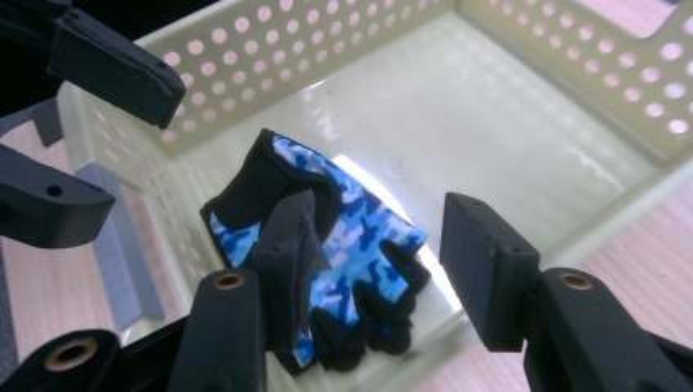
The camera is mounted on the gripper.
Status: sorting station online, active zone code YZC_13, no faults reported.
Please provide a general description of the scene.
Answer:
A pale plastic basket with perforated sides rests on a light wood-grain surface and holds a blue and black glove. Black gripper parts extend into the view from the left and the bottom edge.
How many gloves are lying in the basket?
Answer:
There is one glove in the basket.
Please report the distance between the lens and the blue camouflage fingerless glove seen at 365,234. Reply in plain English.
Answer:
The picture puts the blue camouflage fingerless glove seen at 365,234 at a depth of 19cm.
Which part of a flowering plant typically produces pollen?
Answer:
Pollen is typically produced by the anther, which is part of the stamen.
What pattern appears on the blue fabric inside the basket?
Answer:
A camouflage pattern
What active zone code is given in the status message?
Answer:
The active zone code is YZC_13.
